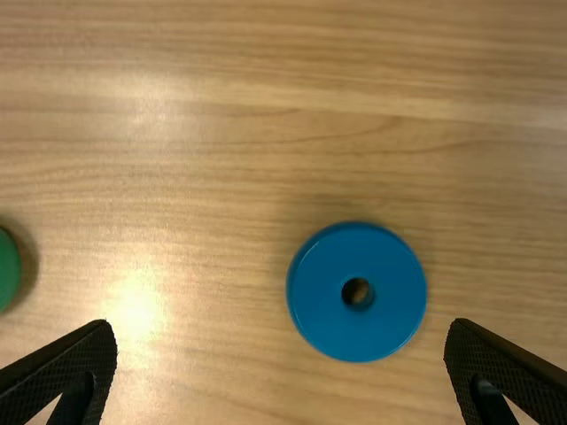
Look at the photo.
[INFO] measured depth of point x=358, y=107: 18.2 centimetres
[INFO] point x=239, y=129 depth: 18.4 centimetres
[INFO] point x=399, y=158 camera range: 18.0 centimetres
